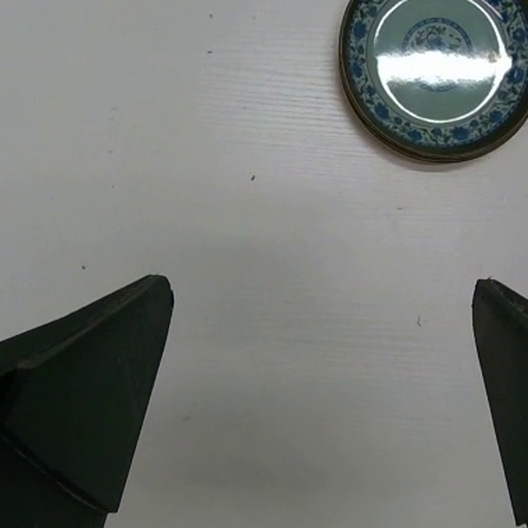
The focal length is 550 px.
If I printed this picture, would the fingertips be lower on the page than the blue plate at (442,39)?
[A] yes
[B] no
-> A
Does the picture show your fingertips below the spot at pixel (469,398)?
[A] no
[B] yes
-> A
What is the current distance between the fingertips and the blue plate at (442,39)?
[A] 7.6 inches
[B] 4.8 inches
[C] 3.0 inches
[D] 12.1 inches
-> D
